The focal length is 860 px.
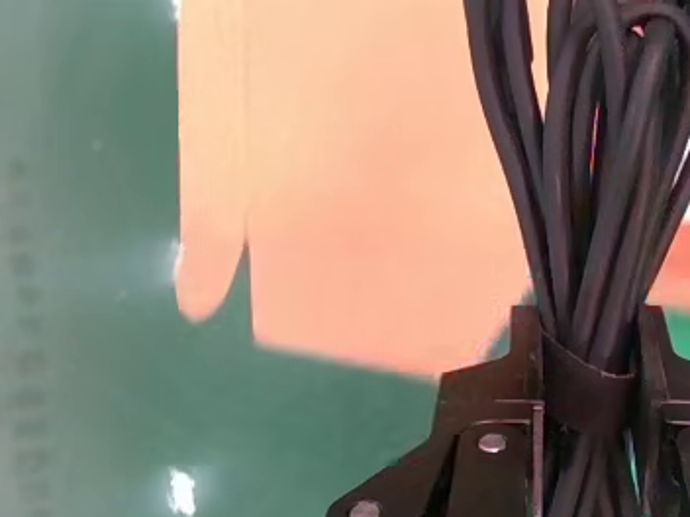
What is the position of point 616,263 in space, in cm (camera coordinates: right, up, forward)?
(4.6, -0.1, 14.0)

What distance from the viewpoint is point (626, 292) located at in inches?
5.53

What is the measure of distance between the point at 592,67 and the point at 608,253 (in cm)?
3.1

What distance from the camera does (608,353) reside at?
144 millimetres

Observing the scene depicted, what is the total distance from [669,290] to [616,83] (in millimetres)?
181

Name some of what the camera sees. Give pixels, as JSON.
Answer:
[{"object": "bundled black data cable", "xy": [596, 155]}]

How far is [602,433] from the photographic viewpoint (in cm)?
14.3

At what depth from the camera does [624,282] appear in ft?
0.459

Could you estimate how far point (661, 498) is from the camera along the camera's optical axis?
12.4 cm

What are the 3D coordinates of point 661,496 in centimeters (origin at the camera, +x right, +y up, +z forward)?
(4.9, -3.7, 12.4)

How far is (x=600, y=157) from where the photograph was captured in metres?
0.140

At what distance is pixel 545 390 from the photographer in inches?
5.82

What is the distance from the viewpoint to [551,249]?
14.5 centimetres
